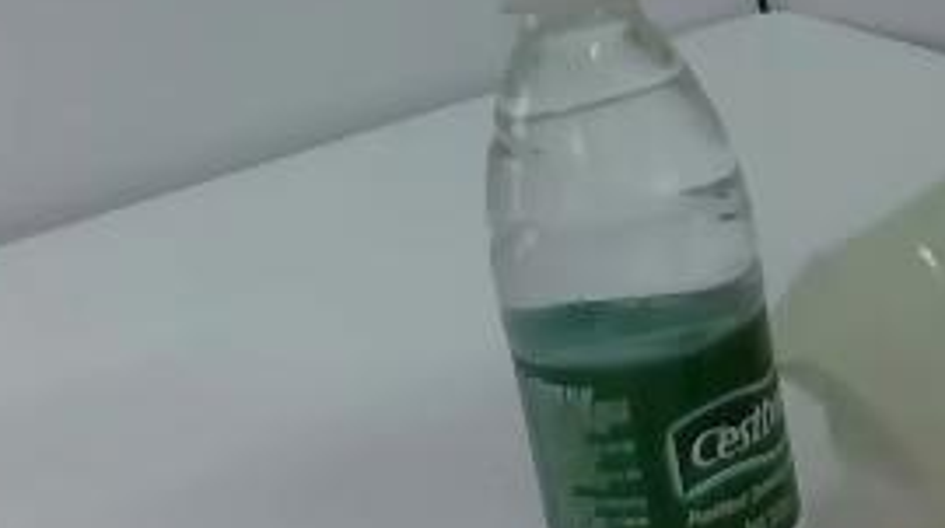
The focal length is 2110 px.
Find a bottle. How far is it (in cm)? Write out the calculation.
Position in the image: (628, 267)
Endpoints: (506, 326), (761, 284)
Span in the image = √((761 - 506)² + (326 - 284)²) = 258 px
True span ≈ 5.7 cm
Depth = focal length × true span / span in the image = 2110 × 5.7 / 258 = 46.6 cm
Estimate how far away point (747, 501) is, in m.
0.470
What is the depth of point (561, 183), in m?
0.457
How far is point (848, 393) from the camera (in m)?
0.485
